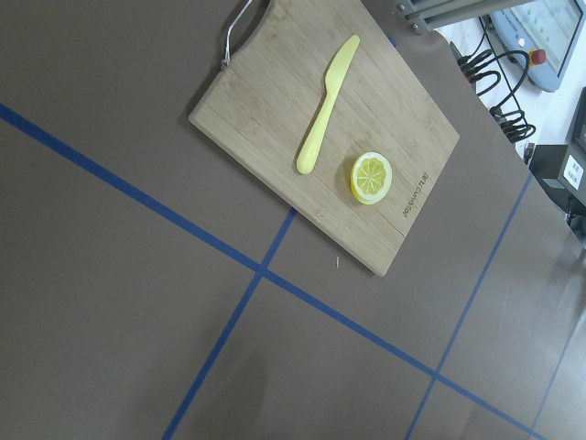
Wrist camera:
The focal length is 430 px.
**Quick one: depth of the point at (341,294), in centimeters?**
56.7 centimeters

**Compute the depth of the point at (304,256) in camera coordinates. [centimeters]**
52.6 centimeters

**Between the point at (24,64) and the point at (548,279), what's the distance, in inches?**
36.5 inches

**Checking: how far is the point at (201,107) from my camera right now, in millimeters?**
415 millimeters

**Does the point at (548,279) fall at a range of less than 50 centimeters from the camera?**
no

